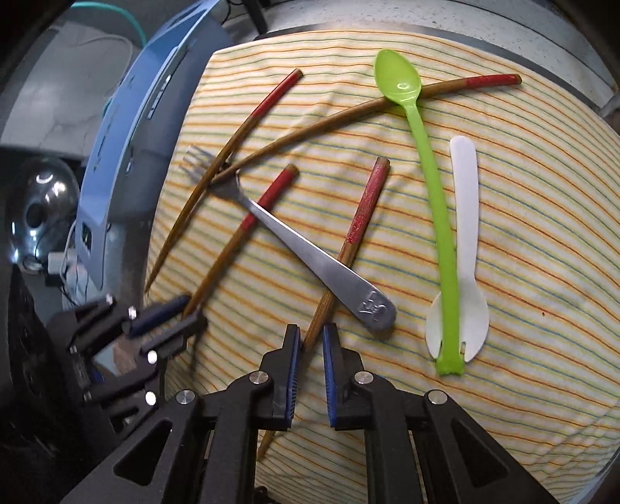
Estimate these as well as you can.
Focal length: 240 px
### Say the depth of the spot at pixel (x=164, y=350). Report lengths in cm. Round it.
~13 cm

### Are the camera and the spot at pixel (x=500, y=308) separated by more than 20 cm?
no

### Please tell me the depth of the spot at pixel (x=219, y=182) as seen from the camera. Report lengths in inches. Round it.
~6 in

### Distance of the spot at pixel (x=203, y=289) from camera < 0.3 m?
yes

